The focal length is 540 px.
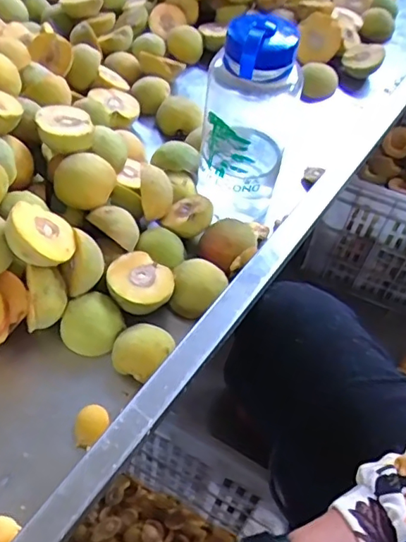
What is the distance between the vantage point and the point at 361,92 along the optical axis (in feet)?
2.740

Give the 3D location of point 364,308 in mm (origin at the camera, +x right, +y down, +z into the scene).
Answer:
(330, 77, 1101)

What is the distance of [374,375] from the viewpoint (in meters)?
0.480

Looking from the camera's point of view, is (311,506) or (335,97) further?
(335,97)

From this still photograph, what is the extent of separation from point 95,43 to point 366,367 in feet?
1.958

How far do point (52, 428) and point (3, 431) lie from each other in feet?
0.136

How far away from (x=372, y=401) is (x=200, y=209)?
259 mm

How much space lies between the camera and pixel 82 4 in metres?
0.808

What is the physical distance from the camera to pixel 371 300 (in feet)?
3.609

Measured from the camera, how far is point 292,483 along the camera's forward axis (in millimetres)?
493

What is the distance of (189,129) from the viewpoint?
726 mm

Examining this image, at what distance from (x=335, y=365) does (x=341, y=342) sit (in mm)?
23

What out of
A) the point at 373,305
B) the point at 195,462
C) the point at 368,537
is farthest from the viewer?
the point at 373,305

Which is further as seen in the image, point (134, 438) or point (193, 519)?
point (193, 519)

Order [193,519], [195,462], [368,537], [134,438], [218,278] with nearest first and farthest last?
[368,537], [134,438], [218,278], [195,462], [193,519]

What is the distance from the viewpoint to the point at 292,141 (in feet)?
3.108

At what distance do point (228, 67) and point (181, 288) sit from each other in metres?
0.216

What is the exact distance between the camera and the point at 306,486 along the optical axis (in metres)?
0.489

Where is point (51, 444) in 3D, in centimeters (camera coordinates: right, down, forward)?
(-12.9, 14.7, 44.8)

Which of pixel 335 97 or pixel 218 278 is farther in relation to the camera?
pixel 335 97

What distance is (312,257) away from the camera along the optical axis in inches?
42.16

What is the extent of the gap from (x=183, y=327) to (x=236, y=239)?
0.108 metres

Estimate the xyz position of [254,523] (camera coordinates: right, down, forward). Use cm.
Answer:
(6.4, 31.3, 65.7)
